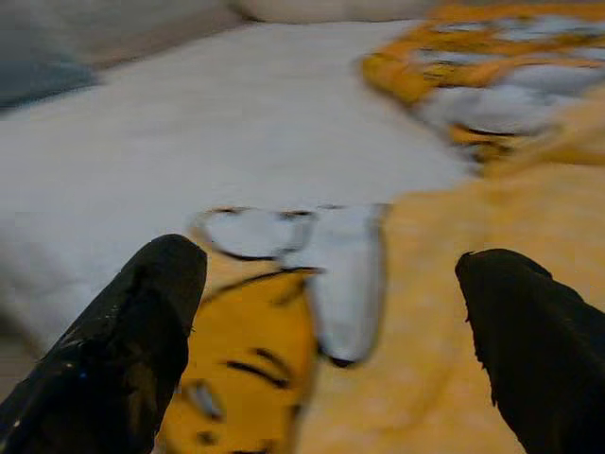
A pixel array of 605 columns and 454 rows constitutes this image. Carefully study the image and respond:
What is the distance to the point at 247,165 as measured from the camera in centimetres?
52.5

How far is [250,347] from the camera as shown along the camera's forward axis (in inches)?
10.79

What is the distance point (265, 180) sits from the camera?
0.485 metres

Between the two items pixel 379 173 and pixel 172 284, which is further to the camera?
pixel 379 173

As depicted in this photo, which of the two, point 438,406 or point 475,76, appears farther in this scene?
point 475,76

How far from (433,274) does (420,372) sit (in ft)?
0.237

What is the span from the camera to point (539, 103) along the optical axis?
40.2 cm

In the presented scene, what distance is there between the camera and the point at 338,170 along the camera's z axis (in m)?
0.479

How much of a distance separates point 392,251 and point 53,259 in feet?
1.307

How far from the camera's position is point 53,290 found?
1.418ft

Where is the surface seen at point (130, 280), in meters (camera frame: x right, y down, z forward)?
(-0.033, 0.011, 0.073)

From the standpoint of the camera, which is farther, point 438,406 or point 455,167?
point 455,167

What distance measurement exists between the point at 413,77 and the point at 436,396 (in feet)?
1.538

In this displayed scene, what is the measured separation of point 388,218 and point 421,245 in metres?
0.046

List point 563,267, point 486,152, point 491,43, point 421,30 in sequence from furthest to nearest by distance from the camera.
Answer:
1. point 421,30
2. point 491,43
3. point 486,152
4. point 563,267

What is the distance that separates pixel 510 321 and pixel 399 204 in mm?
269

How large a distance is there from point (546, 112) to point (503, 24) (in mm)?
687

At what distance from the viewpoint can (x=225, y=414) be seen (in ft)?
0.825

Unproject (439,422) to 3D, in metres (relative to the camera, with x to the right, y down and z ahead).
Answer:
(0.072, 0.106, 0.204)

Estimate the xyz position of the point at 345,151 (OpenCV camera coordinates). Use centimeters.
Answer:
(5.7, -9.7, 51.8)

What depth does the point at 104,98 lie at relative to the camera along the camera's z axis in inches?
35.66

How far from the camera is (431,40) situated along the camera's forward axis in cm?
89.6

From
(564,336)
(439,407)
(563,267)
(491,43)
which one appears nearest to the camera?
(564,336)
